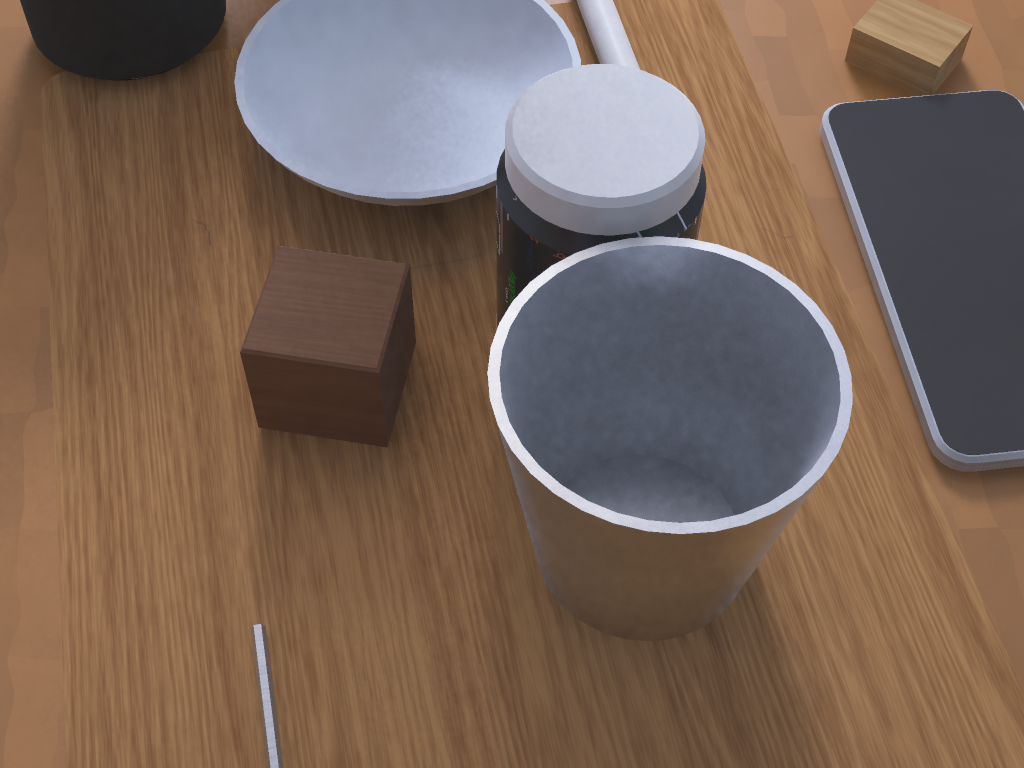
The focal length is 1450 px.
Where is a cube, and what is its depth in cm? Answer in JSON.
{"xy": [330, 345], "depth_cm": 42.8}
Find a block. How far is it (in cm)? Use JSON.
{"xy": [908, 44], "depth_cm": 54.3}
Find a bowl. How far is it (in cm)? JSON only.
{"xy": [395, 90], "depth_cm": 54.4}
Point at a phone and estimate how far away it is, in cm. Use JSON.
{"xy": [944, 257], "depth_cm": 49.4}
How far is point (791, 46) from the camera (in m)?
0.566
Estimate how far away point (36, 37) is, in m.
0.546
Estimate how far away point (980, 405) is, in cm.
45.9
